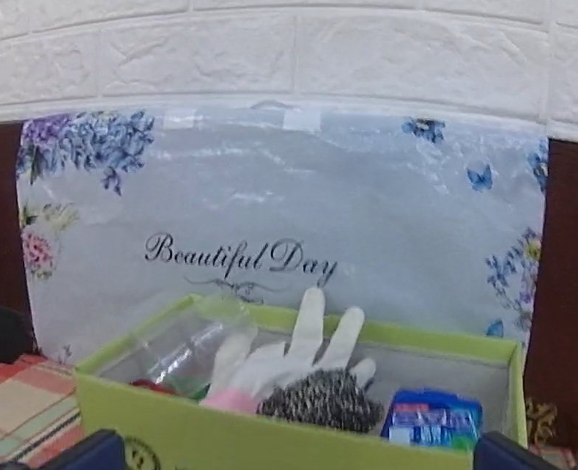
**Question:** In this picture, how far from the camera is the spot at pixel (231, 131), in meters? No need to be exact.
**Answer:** 0.43 meters.

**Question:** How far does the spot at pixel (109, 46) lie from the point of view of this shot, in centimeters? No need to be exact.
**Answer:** 48 centimeters.

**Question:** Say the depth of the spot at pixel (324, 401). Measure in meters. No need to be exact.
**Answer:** 0.31 meters.

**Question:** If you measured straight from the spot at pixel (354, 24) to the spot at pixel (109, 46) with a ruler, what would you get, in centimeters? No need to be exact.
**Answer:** 23 centimeters.

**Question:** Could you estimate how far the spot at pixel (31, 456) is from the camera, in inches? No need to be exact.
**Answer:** 14 inches.

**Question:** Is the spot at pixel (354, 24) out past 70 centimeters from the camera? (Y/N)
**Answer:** N.

